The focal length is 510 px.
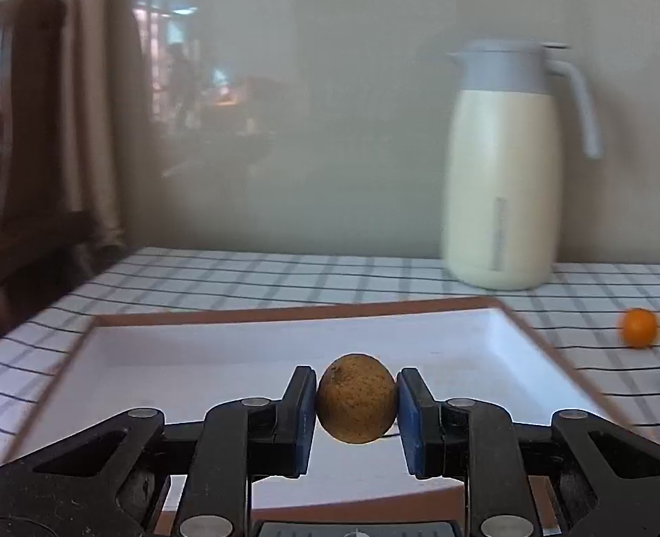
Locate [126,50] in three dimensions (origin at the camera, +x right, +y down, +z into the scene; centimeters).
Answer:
(-31.0, -32.4, 68.2)

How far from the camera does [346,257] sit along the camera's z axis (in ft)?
2.187

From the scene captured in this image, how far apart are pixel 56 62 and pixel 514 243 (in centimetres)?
66.4

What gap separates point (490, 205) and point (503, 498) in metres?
0.482

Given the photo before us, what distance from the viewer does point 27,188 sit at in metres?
0.610

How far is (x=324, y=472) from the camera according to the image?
284 mm

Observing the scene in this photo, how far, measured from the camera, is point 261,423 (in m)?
0.101

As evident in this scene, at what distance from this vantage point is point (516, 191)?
50.7 centimetres

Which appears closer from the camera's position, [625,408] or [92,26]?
[625,408]

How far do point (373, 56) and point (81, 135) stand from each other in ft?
1.432

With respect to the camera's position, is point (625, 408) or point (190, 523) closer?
point (190, 523)

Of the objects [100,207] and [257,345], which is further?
[100,207]

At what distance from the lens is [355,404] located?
12.1cm

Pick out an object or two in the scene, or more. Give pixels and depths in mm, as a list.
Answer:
- white tray (193, 353): 395 mm
- cream thermos jug (502, 167): 505 mm
- small round brown fruit (356, 399): 122 mm

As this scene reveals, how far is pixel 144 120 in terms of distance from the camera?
2.333ft

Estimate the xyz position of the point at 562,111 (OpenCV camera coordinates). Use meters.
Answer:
(0.300, -0.203, 0.595)

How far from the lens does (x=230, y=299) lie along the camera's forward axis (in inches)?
21.40

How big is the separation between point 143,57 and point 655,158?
0.745 metres
